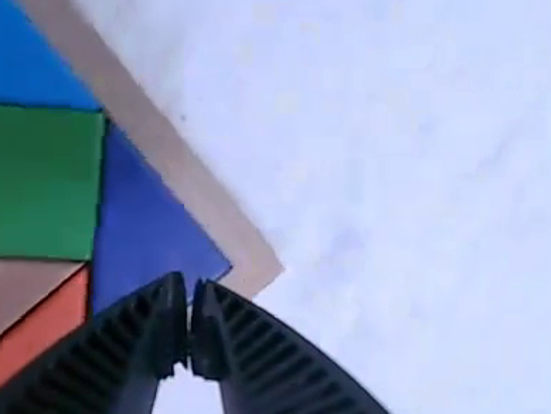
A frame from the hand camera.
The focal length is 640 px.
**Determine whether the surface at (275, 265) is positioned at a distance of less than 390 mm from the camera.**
yes

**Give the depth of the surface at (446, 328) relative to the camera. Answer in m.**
That's 0.190 m.

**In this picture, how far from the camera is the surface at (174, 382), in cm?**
That's 17.5 cm.

